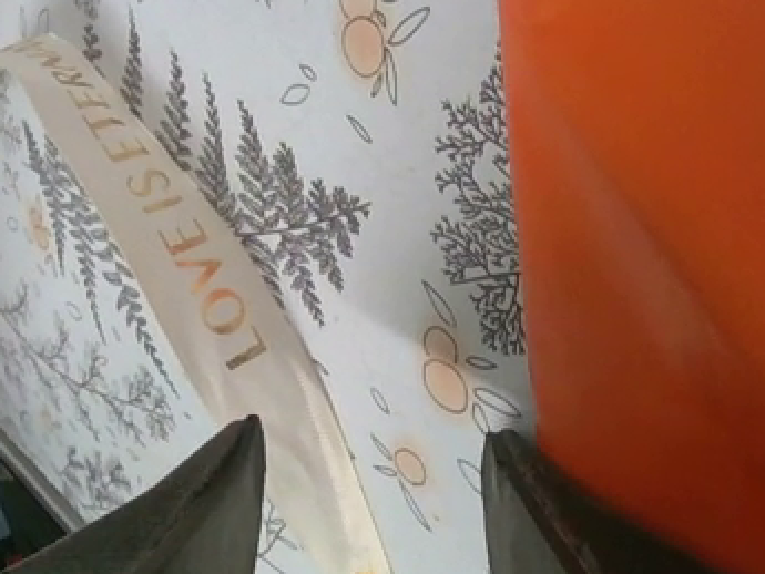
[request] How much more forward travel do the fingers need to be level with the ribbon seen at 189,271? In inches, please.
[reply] ~1.9 in.
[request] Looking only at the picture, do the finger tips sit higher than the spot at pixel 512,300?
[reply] No.
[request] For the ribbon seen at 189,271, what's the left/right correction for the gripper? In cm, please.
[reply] Left: 3.9 cm.
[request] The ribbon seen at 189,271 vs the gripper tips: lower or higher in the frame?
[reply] Higher.
